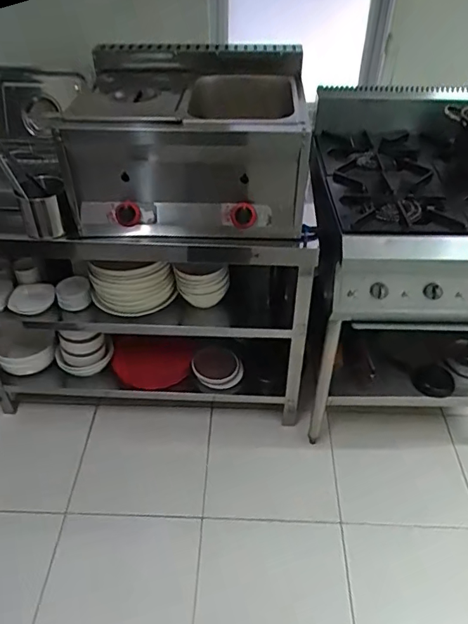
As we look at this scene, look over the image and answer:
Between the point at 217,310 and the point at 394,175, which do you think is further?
the point at 217,310

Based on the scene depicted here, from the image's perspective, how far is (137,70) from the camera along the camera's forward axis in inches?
50.05

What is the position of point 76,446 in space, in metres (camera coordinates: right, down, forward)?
(-0.540, 0.460, 1.720)

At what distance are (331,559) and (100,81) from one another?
148.1cm

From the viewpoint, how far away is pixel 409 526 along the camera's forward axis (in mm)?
1457

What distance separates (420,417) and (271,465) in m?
0.519

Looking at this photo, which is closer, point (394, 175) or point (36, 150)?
point (394, 175)

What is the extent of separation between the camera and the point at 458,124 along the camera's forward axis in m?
1.381

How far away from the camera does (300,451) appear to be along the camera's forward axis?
5.351 ft

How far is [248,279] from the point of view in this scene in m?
1.312

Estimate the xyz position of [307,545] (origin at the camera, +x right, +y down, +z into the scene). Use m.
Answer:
(0.211, 0.668, 1.434)

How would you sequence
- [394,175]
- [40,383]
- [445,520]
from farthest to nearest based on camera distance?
[40,383]
[445,520]
[394,175]

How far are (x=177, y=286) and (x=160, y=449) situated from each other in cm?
59.9

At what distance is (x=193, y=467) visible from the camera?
162.7cm

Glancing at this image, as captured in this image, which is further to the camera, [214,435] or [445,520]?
[214,435]

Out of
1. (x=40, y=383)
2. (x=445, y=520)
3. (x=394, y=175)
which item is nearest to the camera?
(x=394, y=175)

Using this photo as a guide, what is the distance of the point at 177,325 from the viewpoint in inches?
58.03

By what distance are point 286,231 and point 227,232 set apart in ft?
0.457

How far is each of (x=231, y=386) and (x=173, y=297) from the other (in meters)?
0.369

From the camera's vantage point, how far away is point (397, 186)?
4.121 feet

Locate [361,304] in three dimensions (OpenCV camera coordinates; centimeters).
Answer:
(30.8, -1.9, 121.5)

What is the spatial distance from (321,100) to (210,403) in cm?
101.7

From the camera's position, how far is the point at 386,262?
1134 mm
